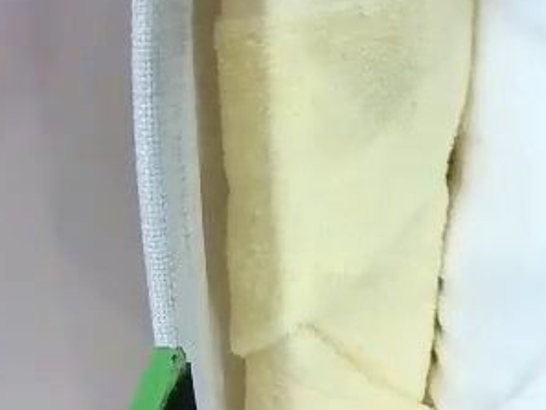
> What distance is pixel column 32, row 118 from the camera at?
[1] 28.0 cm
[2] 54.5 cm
1
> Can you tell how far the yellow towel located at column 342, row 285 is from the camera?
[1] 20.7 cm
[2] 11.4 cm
1
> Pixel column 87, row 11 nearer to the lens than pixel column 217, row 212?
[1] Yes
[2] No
2
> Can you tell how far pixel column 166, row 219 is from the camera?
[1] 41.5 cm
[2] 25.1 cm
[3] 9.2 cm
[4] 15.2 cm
4
